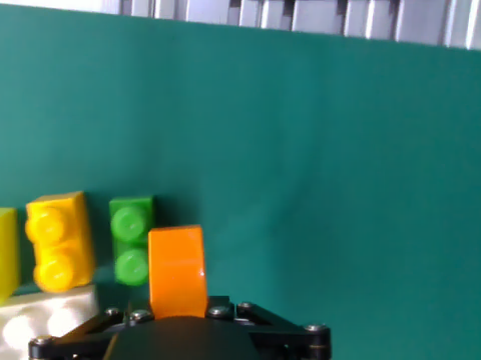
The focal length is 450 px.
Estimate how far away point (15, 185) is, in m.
0.347
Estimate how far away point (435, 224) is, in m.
0.366
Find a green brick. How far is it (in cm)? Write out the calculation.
Position in the image: (130, 209)
Opposite edges: (131, 198), (135, 285)
Apparent size = √((135 - 131)² + (285 - 198)²) = 87 px
Actual size ≈ 6.3 cm
Distance = focal length × actual size / apparent size = 450 × 6.3 / 87 = 32.6 cm
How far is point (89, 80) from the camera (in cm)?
33.7
